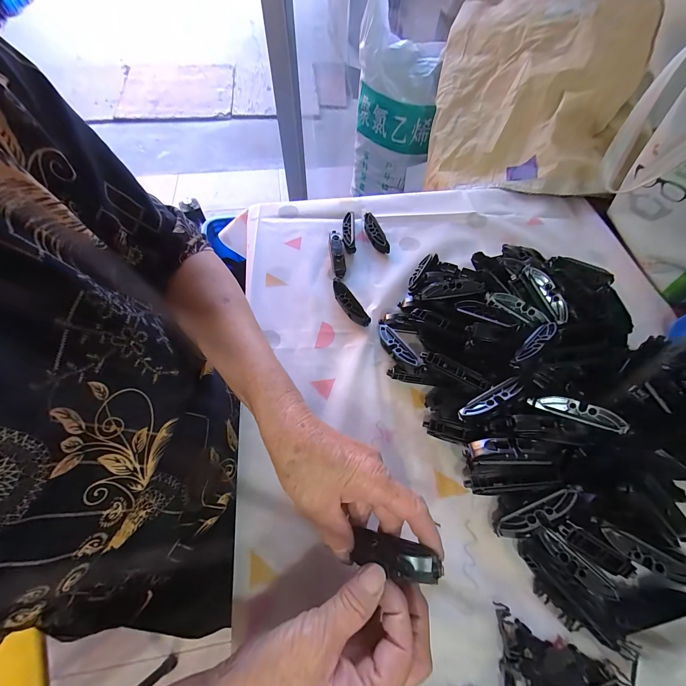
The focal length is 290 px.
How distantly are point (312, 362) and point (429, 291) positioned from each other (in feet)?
0.54

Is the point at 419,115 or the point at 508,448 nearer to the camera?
the point at 508,448

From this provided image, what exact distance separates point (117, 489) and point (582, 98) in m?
0.87

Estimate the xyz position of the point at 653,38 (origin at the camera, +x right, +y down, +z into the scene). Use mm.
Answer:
(609, -597, 576)

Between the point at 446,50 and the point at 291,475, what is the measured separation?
95.5cm

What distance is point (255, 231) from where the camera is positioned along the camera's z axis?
44.8 cm

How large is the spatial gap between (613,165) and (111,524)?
63.5 centimetres

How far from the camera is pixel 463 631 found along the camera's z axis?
0.24 meters

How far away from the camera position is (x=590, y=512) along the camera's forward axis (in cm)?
26.1

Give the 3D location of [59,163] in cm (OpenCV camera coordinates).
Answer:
(-17.4, -11.0, 18.1)

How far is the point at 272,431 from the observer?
216 mm

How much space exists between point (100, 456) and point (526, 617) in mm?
357

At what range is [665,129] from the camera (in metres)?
0.34

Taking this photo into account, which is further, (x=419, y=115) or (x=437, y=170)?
(x=419, y=115)

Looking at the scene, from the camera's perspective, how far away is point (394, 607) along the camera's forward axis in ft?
0.62

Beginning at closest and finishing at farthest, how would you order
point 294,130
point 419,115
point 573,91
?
point 573,91, point 419,115, point 294,130

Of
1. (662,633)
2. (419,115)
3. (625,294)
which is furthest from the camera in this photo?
(419,115)

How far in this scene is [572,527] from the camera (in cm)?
24.6

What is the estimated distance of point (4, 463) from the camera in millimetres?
165

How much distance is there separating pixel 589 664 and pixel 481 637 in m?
0.08

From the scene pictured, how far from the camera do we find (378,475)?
0.681 ft

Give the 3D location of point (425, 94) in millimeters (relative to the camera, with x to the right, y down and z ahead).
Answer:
(206, -619, 735)

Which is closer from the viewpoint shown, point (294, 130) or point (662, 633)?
point (662, 633)
